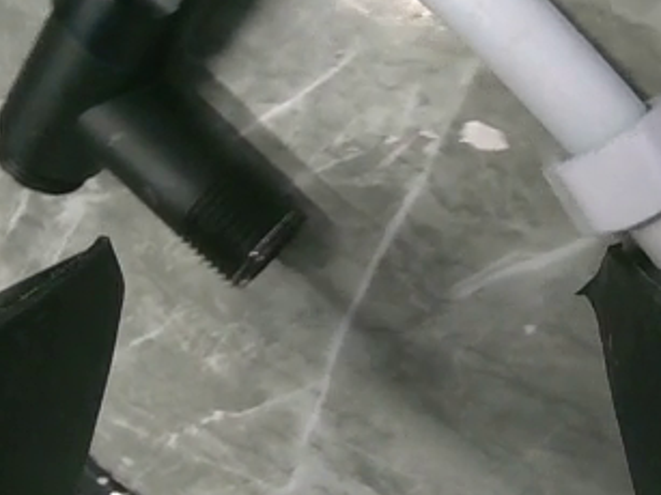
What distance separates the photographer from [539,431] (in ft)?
0.55

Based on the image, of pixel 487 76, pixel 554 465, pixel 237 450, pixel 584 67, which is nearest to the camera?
pixel 584 67

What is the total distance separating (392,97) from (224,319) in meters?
0.07

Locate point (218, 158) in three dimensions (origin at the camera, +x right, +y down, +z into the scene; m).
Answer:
(-0.021, -0.017, 0.163)

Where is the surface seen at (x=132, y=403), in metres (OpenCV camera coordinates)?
(-0.048, 0.038, 0.215)

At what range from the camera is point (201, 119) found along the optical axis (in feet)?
0.55

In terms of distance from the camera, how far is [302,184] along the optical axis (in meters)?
0.17

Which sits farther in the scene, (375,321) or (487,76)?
(375,321)

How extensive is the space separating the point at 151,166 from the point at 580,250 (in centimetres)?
8.1

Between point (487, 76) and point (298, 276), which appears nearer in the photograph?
point (487, 76)

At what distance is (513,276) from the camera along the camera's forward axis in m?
0.16

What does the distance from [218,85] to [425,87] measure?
4.4 cm

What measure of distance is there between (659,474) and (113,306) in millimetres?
92

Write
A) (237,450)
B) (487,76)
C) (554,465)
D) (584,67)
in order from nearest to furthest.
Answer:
(584,67), (487,76), (554,465), (237,450)

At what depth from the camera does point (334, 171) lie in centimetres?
16.7

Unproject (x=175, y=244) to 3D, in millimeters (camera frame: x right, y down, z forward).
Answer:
(-34, -1, 191)

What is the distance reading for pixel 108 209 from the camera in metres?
0.20

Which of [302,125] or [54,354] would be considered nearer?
[54,354]

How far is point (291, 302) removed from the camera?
0.18 metres

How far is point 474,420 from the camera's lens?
17.4 cm

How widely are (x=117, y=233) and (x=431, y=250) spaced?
76mm

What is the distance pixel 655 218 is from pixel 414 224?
0.05m

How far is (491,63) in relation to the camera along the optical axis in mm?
128
